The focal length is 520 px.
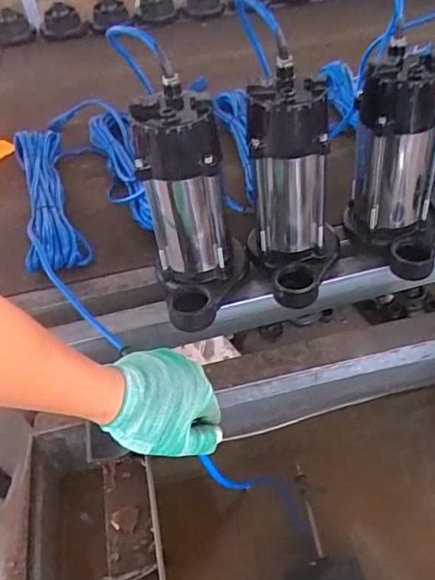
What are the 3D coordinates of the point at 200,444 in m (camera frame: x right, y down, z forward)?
(-0.015, 0.143, 0.478)

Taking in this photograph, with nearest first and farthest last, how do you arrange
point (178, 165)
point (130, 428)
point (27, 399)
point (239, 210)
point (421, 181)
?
1. point (27, 399)
2. point (130, 428)
3. point (178, 165)
4. point (421, 181)
5. point (239, 210)

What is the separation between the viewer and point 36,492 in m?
0.52

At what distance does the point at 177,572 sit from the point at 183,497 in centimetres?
9.5

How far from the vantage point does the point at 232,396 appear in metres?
0.58

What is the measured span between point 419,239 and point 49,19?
0.95 meters

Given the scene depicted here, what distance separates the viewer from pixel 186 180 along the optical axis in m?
0.55

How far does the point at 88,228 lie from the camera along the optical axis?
32.38 inches

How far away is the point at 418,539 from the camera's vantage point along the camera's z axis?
1.724ft

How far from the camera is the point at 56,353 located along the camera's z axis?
1.315ft

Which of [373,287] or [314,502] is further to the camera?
[373,287]

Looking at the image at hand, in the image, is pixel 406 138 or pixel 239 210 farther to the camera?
pixel 239 210

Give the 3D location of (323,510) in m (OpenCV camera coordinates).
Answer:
(0.122, 0.253, 0.581)

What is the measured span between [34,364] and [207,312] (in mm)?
254

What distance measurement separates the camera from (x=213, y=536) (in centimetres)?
60.0

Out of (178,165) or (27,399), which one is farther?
(178,165)

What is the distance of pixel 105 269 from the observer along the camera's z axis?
0.72 m

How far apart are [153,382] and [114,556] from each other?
0.500 feet

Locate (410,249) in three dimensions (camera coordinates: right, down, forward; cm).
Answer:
(24.3, -5.1, 63.4)

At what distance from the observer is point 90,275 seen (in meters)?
0.71

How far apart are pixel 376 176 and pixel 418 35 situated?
64.4cm

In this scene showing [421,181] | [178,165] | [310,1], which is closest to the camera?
[178,165]

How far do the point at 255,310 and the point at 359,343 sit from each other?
0.482ft
